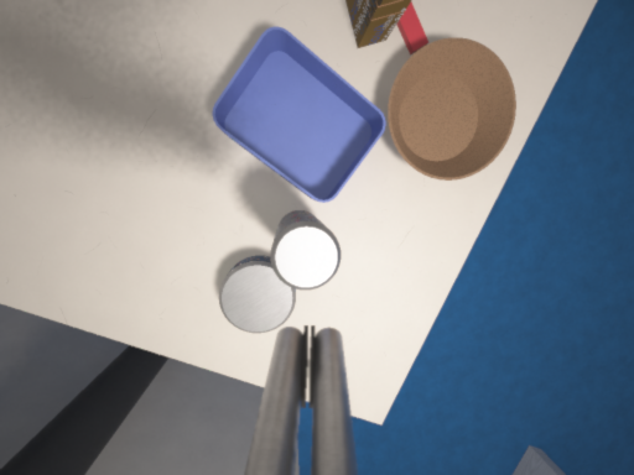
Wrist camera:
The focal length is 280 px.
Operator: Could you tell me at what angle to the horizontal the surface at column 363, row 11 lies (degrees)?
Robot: approx. 90°
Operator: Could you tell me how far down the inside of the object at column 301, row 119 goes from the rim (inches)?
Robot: approx. 1.6 inches
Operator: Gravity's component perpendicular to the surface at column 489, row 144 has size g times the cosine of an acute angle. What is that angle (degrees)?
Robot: approx. 54°
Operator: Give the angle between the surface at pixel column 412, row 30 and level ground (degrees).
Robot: approx. 1°
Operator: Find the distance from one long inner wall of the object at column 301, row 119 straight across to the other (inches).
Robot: approx. 4.2 inches
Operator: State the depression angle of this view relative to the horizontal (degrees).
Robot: approx. 79°
